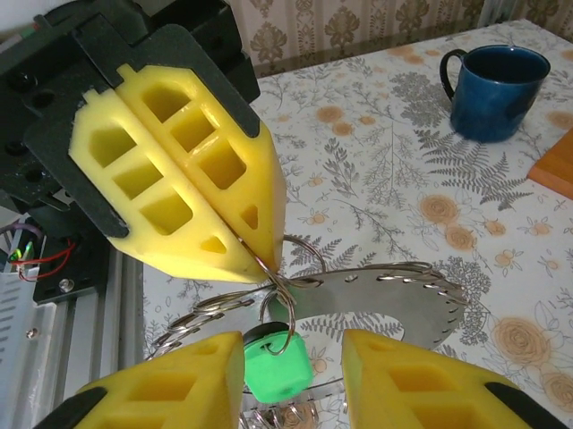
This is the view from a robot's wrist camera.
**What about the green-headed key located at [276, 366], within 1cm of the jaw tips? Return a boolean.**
False

